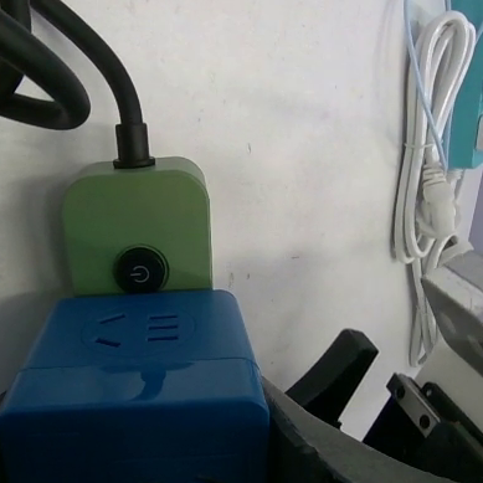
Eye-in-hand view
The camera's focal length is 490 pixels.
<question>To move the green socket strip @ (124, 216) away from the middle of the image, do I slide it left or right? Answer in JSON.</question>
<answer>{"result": "left"}</answer>
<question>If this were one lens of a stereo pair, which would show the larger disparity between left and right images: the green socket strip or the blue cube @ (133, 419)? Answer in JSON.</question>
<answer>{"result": "the blue cube"}</answer>
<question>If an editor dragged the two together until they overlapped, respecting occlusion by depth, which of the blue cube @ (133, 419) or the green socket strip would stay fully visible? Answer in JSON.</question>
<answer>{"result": "the blue cube"}</answer>
